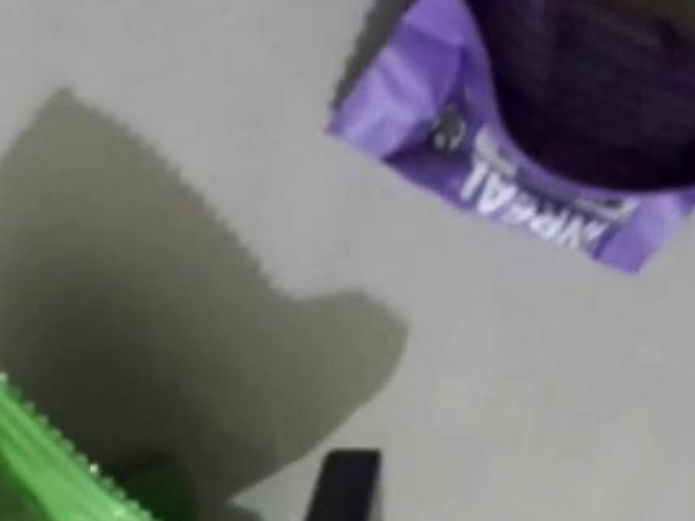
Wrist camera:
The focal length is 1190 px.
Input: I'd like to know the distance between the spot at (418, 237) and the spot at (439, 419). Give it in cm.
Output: It comes to 4.0 cm.
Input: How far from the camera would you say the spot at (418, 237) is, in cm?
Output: 21.6 cm, roughly.
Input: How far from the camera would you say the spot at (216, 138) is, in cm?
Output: It's roughly 20.4 cm from the lens.
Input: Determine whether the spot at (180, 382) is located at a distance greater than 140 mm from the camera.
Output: Yes.
